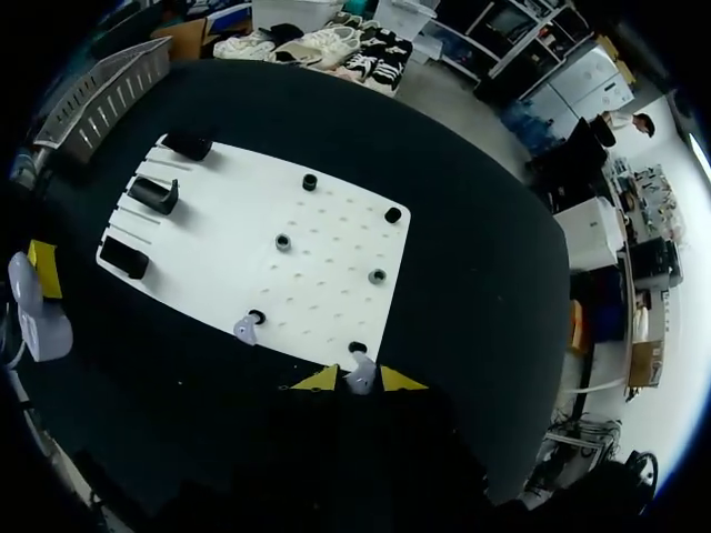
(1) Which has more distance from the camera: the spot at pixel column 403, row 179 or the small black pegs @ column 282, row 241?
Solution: the spot at pixel column 403, row 179
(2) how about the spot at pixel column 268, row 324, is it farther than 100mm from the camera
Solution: yes
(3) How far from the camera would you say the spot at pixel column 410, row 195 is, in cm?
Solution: approximately 23.5cm
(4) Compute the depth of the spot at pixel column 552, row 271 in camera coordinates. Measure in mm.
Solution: approximately 308mm
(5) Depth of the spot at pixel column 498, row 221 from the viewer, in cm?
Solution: approximately 27.5cm
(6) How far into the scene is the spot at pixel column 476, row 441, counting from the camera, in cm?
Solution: approximately 20.8cm
